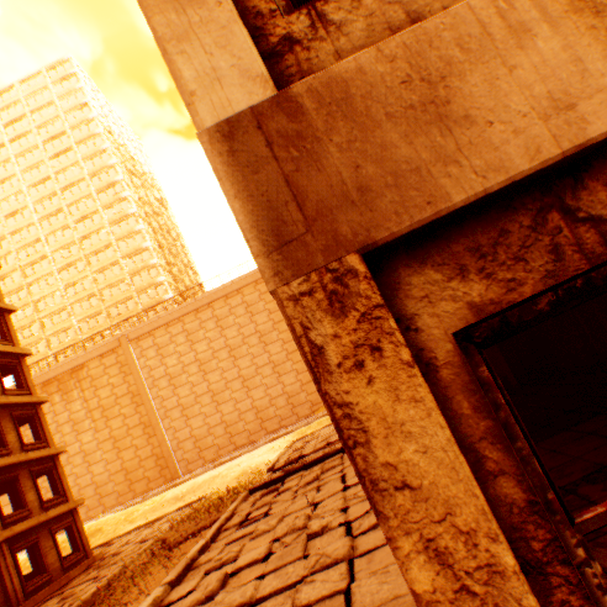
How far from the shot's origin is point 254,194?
1436 millimetres

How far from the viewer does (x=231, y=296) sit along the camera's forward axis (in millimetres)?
48509

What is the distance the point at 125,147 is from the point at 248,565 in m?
82.0

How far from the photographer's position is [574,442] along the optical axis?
5178 mm

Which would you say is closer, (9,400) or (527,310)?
(527,310)

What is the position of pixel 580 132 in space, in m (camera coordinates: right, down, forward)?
(0.93, -0.57, 1.38)

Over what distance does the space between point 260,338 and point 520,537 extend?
46325 mm

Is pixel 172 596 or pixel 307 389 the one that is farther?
pixel 307 389

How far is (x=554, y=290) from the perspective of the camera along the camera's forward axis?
4.75 ft

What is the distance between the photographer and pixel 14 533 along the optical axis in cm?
1657

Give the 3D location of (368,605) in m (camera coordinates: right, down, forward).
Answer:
(0.74, 3.45, 4.20)

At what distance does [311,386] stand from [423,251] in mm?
44989

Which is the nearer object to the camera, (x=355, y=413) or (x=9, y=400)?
(x=355, y=413)

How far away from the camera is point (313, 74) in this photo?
5.44 ft

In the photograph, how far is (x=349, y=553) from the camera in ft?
18.9

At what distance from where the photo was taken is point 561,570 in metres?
1.20

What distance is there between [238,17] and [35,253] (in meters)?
74.0

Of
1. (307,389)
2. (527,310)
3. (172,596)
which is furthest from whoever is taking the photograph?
(307,389)

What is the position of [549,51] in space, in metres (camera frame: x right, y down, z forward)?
(0.86, -0.87, 1.45)

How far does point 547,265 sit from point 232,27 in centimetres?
146

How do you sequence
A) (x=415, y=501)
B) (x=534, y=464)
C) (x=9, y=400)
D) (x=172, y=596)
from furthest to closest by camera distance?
(x=9, y=400) → (x=172, y=596) → (x=534, y=464) → (x=415, y=501)

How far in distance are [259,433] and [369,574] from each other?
138 feet

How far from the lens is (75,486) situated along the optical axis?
45220 mm
